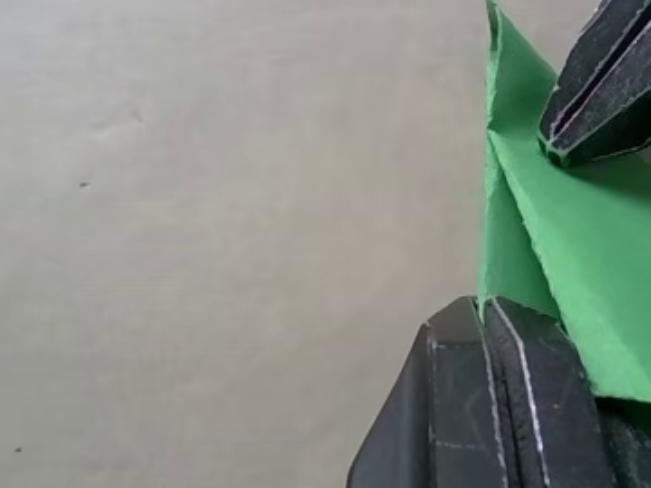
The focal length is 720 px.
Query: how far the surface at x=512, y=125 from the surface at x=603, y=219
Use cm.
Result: About 2.7 cm.
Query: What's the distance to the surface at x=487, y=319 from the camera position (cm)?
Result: About 7.8 cm.
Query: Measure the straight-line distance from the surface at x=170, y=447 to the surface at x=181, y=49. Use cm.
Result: Somewhere around 7.8 cm.
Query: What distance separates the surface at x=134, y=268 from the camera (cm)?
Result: Maybe 11.0 cm.
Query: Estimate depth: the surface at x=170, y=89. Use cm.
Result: Maybe 13.3 cm.
